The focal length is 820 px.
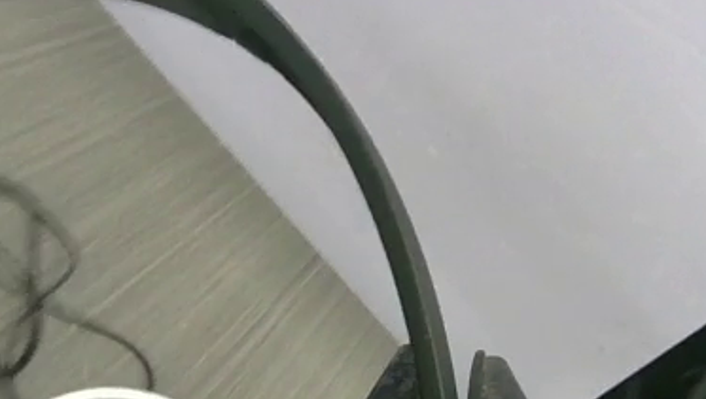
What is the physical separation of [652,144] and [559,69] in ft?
0.31

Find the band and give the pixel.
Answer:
[281, 38]

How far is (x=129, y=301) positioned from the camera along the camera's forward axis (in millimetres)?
575

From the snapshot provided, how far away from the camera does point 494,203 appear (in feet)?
2.28

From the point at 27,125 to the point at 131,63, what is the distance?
0.452ft

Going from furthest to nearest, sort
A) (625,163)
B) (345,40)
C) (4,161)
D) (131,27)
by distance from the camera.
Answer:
(131,27) > (345,40) > (625,163) > (4,161)

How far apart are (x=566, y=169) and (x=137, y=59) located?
1.219 ft

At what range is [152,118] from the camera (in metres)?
0.70

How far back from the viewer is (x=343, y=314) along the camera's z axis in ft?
2.37

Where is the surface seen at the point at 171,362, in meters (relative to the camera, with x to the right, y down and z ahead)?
(-0.122, 0.112, 0.570)

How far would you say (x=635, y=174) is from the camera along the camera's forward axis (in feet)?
2.10

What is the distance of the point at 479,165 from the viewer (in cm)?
68.8

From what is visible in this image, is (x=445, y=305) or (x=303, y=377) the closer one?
(x=303, y=377)

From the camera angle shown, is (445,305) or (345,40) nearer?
(345,40)

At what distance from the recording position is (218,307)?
2.056 feet

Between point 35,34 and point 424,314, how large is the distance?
0.62m

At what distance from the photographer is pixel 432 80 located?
678mm

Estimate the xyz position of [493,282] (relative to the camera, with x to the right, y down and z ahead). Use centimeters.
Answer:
(12.7, 7.5, 72.4)
